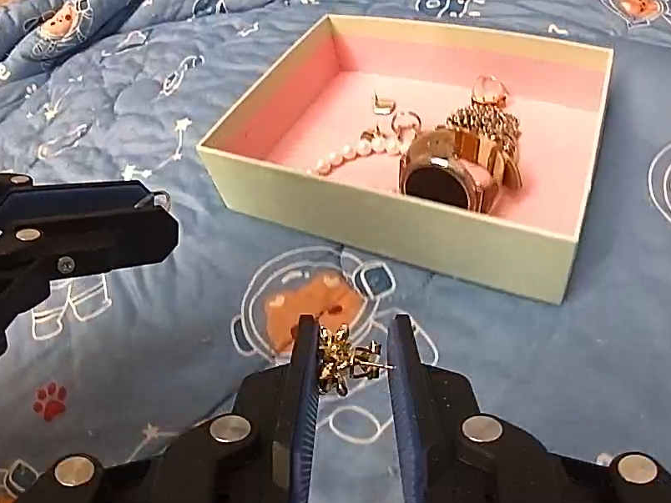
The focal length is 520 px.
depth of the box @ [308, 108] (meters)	0.35
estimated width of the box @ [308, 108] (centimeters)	21
